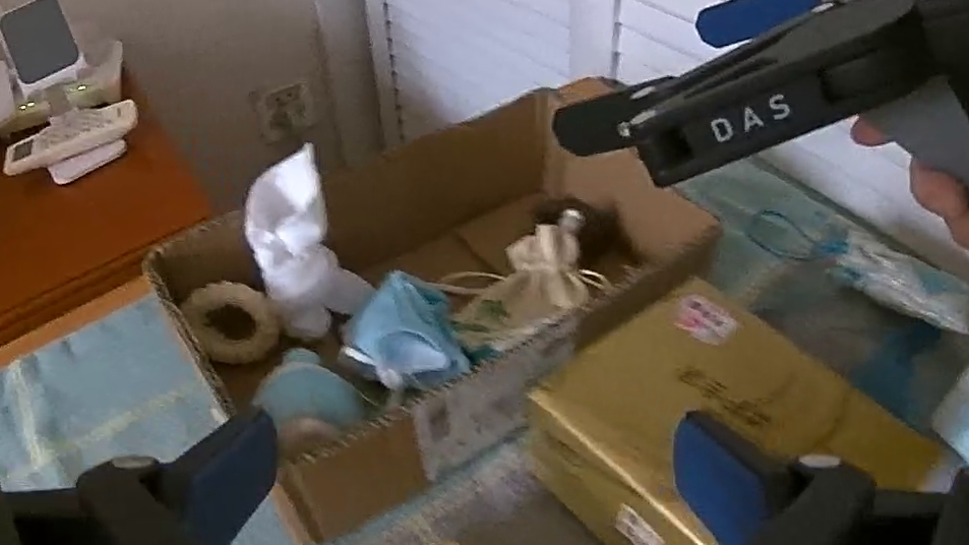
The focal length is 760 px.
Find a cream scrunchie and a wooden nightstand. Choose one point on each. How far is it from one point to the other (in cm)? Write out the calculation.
Cream scrunchie: at (250, 331), depth ≈ 35.0 cm
Wooden nightstand: at (24, 249), depth ≈ 53.7 cm
Difference across the image ≈ 26.1 cm
Depth difference = 53.7 − 35.0 = 18.7 cm
Distance = √(difference across the image² + depth difference²) = √(26.1² + 18.7²) = 32.1 cm
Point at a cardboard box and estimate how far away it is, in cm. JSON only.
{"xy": [447, 198], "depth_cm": 40.7}
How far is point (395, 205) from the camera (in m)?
0.388
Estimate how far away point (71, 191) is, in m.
0.595
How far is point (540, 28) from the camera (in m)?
0.693
